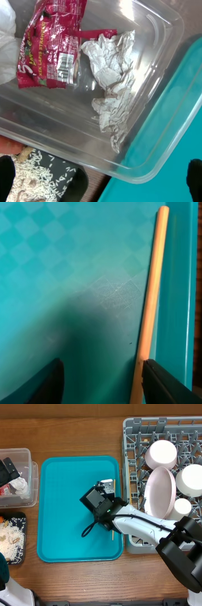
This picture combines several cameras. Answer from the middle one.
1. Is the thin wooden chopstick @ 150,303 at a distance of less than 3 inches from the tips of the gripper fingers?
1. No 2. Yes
2
